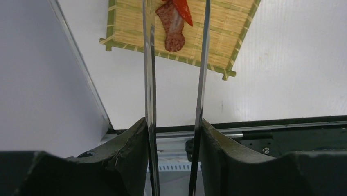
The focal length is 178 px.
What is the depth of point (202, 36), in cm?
27.8
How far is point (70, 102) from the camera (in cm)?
34.9
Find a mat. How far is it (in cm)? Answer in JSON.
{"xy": [123, 24], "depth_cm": 27.1}
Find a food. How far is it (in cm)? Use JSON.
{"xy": [173, 30], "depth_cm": 26.8}
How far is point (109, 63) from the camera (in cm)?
32.5
